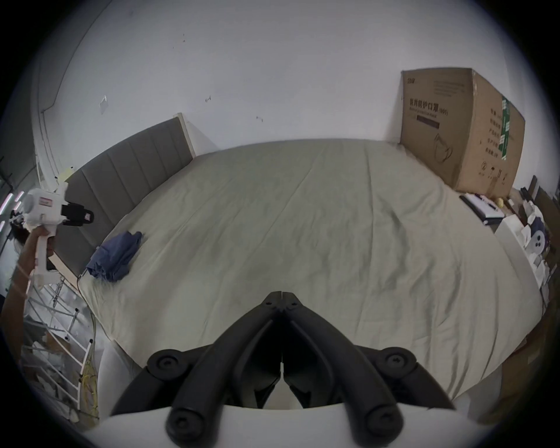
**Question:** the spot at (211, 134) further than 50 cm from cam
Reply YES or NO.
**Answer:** YES.

